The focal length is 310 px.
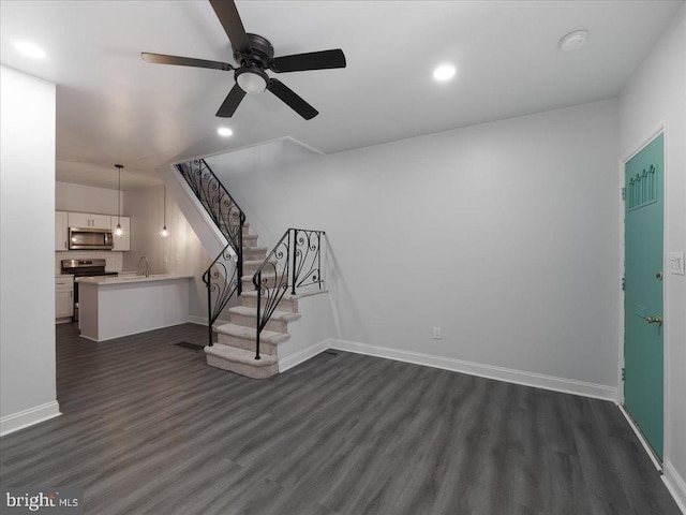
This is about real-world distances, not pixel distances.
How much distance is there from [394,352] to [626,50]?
3.55 meters

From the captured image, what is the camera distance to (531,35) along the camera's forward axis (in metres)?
2.09

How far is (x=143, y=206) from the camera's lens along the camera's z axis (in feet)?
23.2

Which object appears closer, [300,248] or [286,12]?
[286,12]

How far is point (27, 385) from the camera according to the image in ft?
8.30

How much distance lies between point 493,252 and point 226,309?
15.2ft

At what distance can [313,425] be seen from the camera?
2543mm

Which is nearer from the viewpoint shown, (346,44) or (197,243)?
(346,44)

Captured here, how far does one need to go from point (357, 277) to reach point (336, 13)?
3045 mm

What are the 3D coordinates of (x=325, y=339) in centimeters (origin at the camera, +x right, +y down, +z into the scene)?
(-25, 118, 449)

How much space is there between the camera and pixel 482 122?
11.4ft

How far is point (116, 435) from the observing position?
2.38 meters

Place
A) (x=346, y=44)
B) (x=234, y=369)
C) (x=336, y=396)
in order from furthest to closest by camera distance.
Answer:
(x=234, y=369)
(x=336, y=396)
(x=346, y=44)

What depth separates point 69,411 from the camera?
8.89 ft

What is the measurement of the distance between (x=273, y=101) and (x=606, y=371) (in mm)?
4105

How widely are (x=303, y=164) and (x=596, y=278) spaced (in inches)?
153

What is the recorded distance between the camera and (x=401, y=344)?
13.3 ft

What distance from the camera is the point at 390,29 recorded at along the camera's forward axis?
6.68ft

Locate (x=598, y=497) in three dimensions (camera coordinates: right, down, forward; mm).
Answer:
(1482, 1389, 1809)

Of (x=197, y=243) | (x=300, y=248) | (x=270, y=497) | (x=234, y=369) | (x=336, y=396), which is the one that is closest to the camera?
(x=270, y=497)

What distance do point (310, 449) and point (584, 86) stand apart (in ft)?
12.2

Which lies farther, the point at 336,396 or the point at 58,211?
the point at 58,211

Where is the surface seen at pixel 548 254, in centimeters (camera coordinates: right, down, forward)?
(211, -3, 321)
